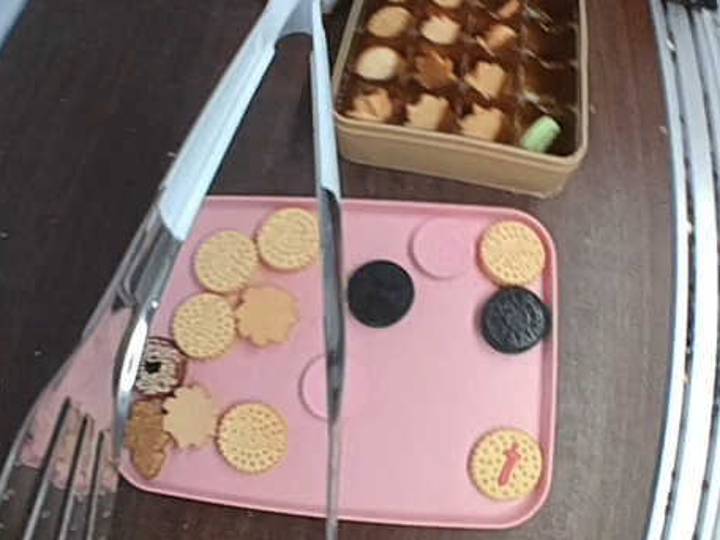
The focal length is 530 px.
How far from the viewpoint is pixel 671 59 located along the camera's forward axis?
0.426 meters

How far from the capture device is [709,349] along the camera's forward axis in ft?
1.140

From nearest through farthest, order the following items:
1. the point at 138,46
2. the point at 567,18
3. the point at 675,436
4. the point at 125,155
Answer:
the point at 675,436 < the point at 567,18 < the point at 125,155 < the point at 138,46

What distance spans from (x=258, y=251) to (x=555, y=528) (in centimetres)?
28.8

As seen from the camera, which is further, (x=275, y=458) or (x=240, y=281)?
(x=240, y=281)

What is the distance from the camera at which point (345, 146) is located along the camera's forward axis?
0.383 metres

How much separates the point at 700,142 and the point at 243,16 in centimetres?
43.1

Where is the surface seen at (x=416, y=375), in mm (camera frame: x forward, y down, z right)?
(354, 71, 38)

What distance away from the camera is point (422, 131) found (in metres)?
0.348

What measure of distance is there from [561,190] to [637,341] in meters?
0.128

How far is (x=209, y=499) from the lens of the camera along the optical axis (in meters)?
0.326

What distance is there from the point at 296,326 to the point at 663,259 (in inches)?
11.24

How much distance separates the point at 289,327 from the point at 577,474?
22.5 centimetres

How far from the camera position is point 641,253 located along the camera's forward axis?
1.223 feet

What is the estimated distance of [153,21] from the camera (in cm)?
46.8

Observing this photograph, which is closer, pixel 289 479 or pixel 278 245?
pixel 289 479

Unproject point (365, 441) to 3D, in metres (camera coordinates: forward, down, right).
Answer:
(0.343, 0.114, 0.004)

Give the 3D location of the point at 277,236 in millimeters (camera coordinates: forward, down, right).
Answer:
(378, -24, -59)

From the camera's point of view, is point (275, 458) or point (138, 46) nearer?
point (275, 458)

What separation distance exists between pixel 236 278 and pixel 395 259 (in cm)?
11.4

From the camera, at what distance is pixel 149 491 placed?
34.1 cm

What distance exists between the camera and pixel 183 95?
43.6 cm

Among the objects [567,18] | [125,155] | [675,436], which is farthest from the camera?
[125,155]
